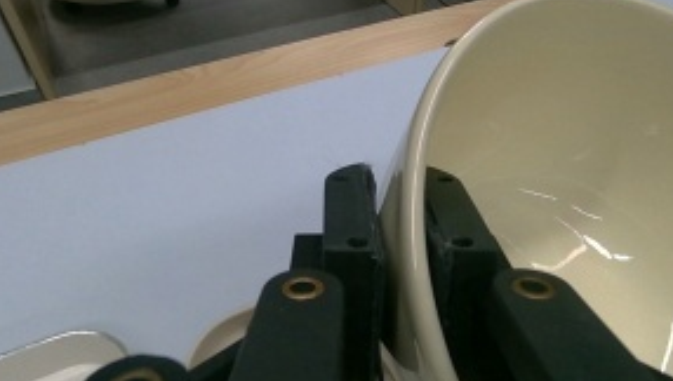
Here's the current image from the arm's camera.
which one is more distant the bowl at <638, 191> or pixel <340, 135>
Farther: pixel <340, 135>
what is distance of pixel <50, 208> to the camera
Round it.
About 0.30 m from the camera.
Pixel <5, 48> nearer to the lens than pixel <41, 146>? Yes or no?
No.
